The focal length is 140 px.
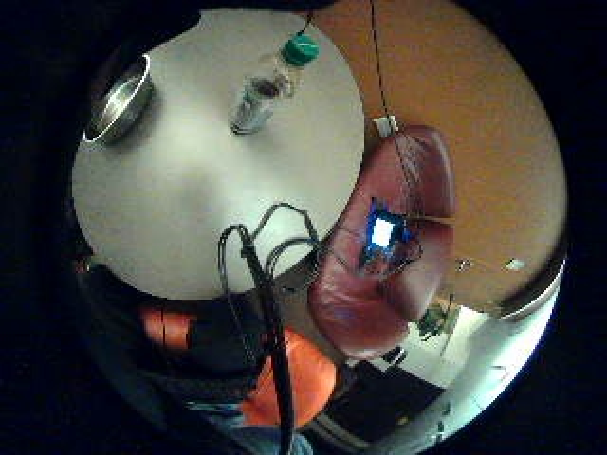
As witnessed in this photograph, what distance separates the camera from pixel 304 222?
0.36 meters

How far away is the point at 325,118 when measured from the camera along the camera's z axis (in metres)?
0.35

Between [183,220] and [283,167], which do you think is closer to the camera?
[183,220]

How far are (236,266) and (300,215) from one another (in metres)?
0.19

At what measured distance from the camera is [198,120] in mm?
189

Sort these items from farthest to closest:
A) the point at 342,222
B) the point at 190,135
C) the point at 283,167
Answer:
the point at 342,222, the point at 283,167, the point at 190,135

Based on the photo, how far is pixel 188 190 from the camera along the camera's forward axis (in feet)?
0.66

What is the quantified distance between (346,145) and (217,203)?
1.276 feet

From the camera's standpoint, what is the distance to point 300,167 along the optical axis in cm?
33.0

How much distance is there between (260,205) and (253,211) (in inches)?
0.78

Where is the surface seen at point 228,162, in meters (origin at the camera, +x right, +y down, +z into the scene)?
(-0.150, -0.108, 0.237)

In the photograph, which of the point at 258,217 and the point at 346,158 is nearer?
the point at 258,217

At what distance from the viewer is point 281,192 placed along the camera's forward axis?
312 millimetres

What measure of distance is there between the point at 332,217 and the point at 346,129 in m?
0.28

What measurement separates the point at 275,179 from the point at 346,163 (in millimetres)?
236

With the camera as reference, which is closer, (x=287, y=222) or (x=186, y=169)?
(x=186, y=169)

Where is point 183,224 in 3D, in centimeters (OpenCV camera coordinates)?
(-22.2, 1.0, 20.2)

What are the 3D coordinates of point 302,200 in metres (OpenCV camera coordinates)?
(-0.013, -0.047, 0.346)

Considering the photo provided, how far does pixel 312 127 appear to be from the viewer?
0.33 m

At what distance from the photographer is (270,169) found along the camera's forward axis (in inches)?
11.35

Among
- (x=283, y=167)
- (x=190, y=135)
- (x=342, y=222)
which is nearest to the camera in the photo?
(x=190, y=135)

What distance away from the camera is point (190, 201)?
20.7 centimetres

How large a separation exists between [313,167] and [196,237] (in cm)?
30.5
